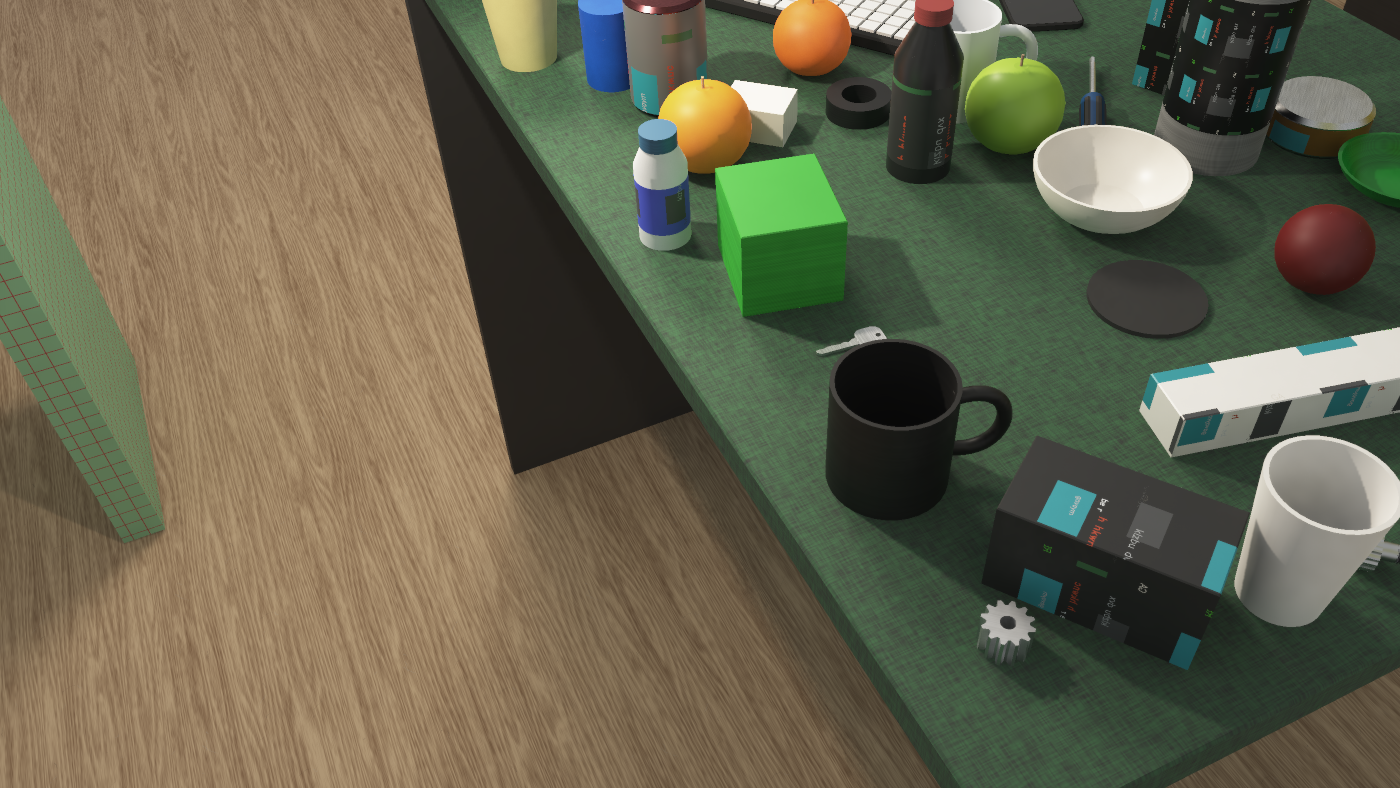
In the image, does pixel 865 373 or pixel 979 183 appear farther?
pixel 979 183

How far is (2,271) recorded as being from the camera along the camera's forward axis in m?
1.57

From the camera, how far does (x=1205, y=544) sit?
65.4cm

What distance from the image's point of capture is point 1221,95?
966 mm

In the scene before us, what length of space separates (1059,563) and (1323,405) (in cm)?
25.1

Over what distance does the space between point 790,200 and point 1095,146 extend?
11.69 inches

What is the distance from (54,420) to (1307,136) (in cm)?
164.3

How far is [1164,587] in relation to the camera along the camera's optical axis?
2.124 feet

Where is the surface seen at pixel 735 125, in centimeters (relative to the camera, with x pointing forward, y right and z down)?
(100.4, 3.0, -22.5)

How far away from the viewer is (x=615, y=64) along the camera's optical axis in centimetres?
113.4

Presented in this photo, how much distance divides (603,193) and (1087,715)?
1.943 ft

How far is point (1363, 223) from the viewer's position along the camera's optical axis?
86.4 cm

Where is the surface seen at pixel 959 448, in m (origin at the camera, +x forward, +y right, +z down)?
(0.777, 0.168, 0.035)

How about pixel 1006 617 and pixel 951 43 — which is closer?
pixel 1006 617

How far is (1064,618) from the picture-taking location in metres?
0.71

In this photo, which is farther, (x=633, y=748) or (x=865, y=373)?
(x=633, y=748)

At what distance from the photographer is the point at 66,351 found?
1684 millimetres
